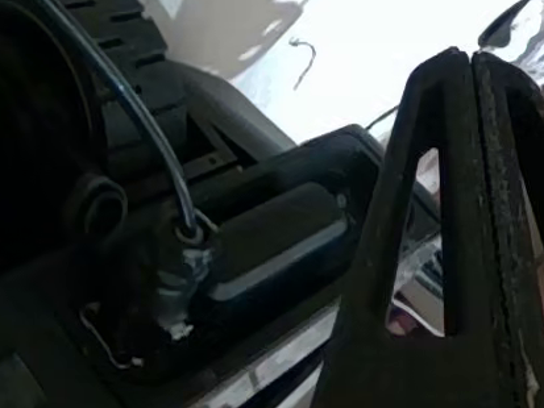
> Work out whether the point at [227, 366] or the point at [28, 98] is the more distant one.
point at [28, 98]
> Work out how far the point at [258, 146] is from the point at [149, 252]. [mm] Digits only.
154
> What's the camera's distance to the point at [149, 252]? [mm] Digits only.
315
> What is the depth value of the point at [69, 344]? [mm] Digits only.
327
